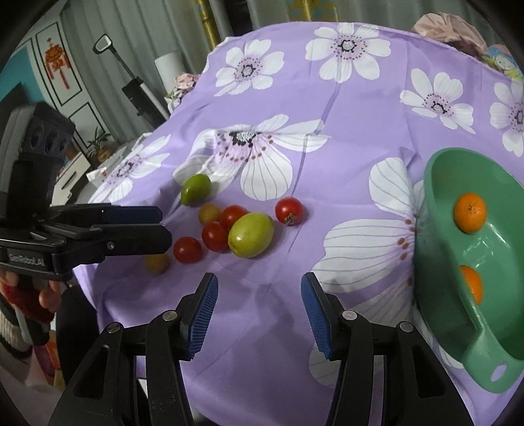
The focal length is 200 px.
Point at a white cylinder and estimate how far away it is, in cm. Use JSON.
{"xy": [170, 65], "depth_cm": 74.9}
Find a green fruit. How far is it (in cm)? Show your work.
Pixel: (250, 237)
Edge pixels: (238, 256), (264, 213)
Size in pixels = sqrt((264 - 238)**2 + (256 - 213)**2) = 50 px
Actual size ~ 4.1 cm
Depth = focal length * actual size / size in pixels = 200 * 4.1 / 50 = 16.4 cm
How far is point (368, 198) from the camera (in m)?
0.168
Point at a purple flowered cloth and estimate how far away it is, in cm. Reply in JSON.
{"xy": [331, 116], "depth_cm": 29.9}
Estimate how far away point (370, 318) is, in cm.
10.3
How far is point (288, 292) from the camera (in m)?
0.146
